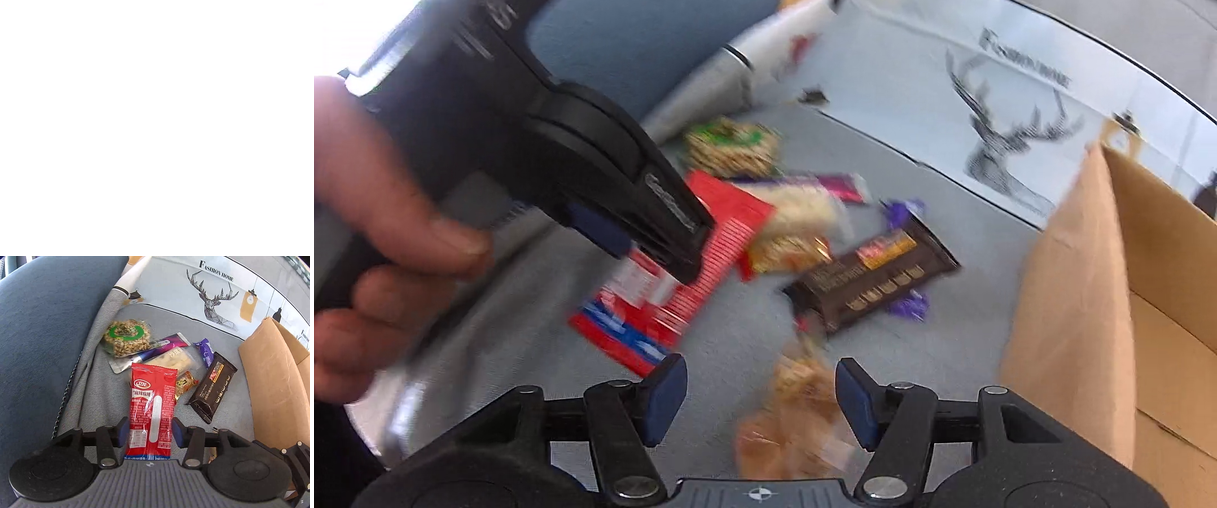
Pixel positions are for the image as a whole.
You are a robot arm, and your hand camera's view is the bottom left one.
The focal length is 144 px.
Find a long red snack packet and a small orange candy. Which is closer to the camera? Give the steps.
Long red snack packet: at (152, 403), depth ~ 18.0 cm
Small orange candy: at (184, 384), depth ~ 22.2 cm
Comparison: 18.0 < 22.2
Closer: long red snack packet
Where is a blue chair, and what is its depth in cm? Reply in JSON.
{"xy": [42, 324], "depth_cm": 9.2}
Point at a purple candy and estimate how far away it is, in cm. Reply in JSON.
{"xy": [206, 353], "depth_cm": 26.4}
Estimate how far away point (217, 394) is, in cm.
21.7
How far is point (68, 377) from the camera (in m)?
0.157
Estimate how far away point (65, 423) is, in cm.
13.9
